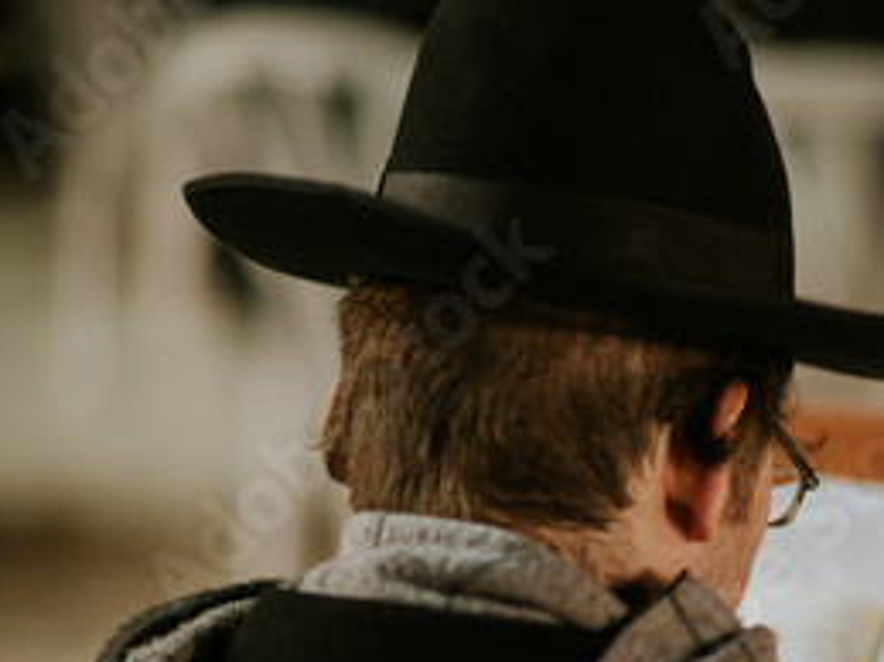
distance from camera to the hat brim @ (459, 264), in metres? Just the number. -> 1.032
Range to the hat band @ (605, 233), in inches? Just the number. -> 41.7
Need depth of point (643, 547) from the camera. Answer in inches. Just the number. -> 41.9
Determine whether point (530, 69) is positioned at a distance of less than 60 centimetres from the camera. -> No.
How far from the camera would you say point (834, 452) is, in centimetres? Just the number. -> 158.9
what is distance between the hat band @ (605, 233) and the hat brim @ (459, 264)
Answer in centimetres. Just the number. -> 6.0
